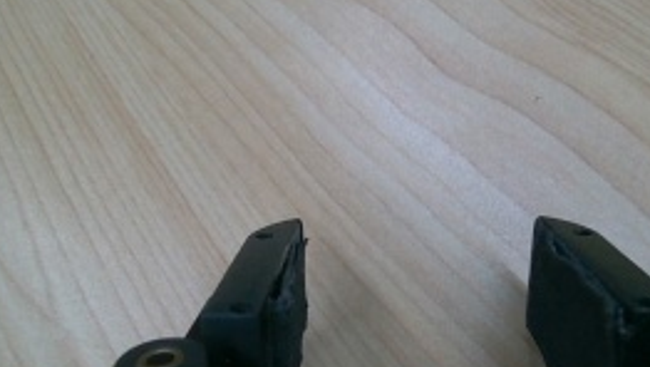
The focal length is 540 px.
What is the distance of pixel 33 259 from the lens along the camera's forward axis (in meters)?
0.127

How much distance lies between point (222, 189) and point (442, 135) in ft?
0.176

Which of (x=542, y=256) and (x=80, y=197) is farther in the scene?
(x=80, y=197)

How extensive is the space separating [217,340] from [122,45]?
113 millimetres

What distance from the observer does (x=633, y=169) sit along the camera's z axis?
4.58 inches

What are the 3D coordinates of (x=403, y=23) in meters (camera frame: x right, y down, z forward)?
(0.021, -0.042, 0.145)

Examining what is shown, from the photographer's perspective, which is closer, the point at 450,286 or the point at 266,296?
the point at 266,296

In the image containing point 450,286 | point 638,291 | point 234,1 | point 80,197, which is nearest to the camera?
point 638,291

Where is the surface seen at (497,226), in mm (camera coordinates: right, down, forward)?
(38, 9, 115)

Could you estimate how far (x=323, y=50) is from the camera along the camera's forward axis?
14.5cm

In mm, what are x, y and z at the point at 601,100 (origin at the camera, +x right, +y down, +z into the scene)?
(67, -20, 126)

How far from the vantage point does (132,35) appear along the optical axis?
0.512ft

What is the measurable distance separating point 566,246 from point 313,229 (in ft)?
0.189

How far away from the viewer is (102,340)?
0.116 m

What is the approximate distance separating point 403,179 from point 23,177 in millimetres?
93

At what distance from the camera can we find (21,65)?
0.156 metres

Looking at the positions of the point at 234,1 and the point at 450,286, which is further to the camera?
the point at 234,1

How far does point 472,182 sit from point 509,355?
0.039 metres

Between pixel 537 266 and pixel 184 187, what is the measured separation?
0.269 feet

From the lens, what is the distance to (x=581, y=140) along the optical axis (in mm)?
122

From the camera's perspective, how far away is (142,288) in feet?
0.393

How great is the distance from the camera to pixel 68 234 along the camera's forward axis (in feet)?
0.424

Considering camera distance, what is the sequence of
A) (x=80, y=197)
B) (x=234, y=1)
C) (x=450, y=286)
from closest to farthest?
(x=450, y=286)
(x=80, y=197)
(x=234, y=1)
